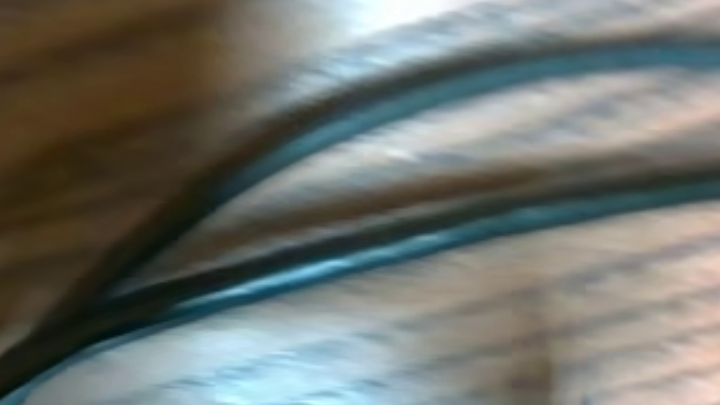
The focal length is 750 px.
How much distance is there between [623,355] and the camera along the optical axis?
0.105 m

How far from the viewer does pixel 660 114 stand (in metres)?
0.093

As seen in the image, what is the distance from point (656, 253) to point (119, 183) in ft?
0.216

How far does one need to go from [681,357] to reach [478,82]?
0.164 ft

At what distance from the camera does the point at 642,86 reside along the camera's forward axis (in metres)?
0.091

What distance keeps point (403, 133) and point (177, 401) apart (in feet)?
0.139

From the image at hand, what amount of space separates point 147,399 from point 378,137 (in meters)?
0.042

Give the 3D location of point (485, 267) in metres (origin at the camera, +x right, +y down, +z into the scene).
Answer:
(0.014, 0.008, 0.095)

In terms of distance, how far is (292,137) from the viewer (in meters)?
0.082

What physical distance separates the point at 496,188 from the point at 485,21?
19 millimetres

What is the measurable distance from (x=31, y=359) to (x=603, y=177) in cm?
7.0

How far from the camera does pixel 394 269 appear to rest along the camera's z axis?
91 millimetres

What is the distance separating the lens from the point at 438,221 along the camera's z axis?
91 mm

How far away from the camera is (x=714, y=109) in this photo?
9.5 cm

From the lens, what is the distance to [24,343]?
8.2 centimetres

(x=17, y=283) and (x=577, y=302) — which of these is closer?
(x=17, y=283)

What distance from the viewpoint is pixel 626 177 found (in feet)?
0.312

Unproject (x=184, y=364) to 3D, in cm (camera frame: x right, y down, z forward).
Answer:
(-2.1, 2.0, 8.8)

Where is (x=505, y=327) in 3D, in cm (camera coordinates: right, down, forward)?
(1.8, 1.6, 9.9)
